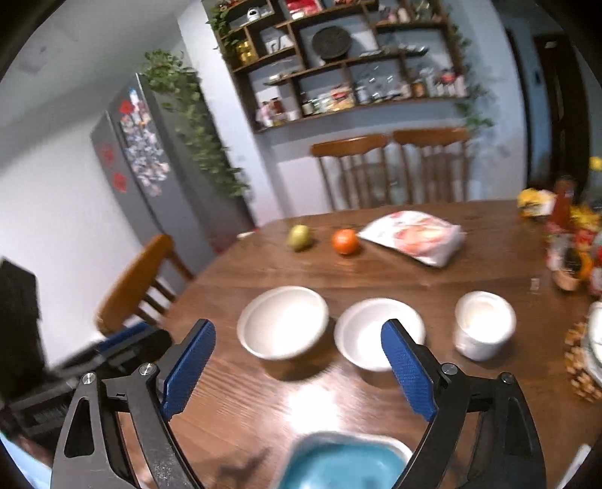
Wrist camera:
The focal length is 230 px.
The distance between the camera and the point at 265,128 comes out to 124 centimetres.
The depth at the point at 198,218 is 124 centimetres.
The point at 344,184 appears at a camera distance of 125 centimetres.
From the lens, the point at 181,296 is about 60 centimetres away.
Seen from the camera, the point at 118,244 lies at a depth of 146 centimetres.
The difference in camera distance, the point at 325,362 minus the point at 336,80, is -70 centimetres.
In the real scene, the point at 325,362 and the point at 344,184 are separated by 111 centimetres, point to point.
